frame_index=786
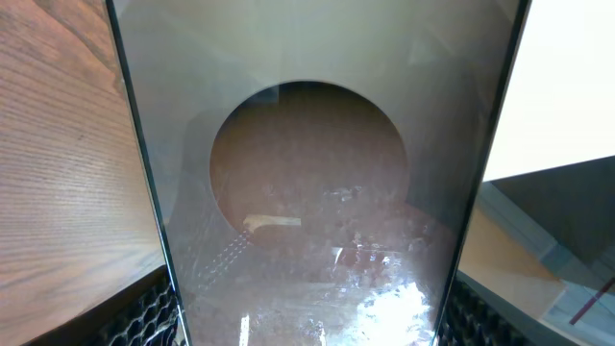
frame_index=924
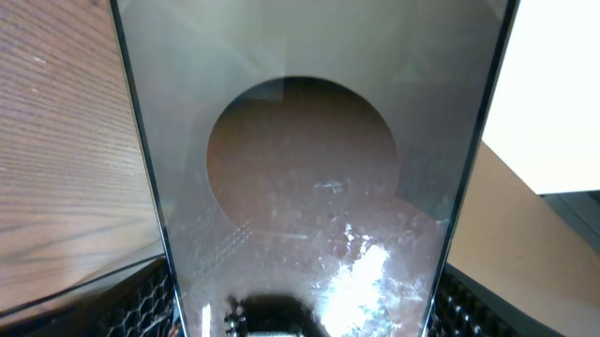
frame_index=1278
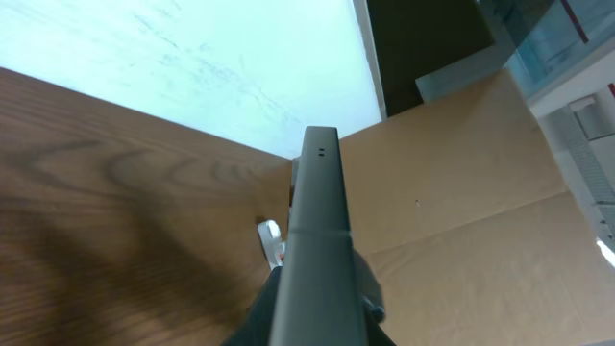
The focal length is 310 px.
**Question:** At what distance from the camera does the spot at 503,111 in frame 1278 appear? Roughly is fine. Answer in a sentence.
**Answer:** The spot at 503,111 in frame 1278 appears at a camera distance of 94 cm.

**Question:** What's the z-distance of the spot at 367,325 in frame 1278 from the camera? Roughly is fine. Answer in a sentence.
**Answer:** The camera sees the spot at 367,325 in frame 1278 at a depth of 6 cm.

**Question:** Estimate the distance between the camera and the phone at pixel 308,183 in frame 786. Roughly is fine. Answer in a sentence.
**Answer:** The photo places the phone at pixel 308,183 in frame 786 at a depth of 7 cm.

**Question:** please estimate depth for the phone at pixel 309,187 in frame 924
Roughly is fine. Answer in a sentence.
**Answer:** The estimated depth of the phone at pixel 309,187 in frame 924 from the camera is 8 cm.

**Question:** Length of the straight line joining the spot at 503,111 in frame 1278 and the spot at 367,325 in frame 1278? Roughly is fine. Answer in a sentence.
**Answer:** The spot at 503,111 in frame 1278 and the spot at 367,325 in frame 1278 are 107 cm apart.

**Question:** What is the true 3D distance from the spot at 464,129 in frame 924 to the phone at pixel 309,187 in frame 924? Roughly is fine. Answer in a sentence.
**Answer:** In the real scene, the spot at 464,129 in frame 924 and the phone at pixel 309,187 in frame 924 are separated by 4 cm, point to point.

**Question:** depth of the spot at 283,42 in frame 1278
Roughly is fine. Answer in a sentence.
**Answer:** The distance from the camera to the spot at 283,42 in frame 1278 is 45 cm.

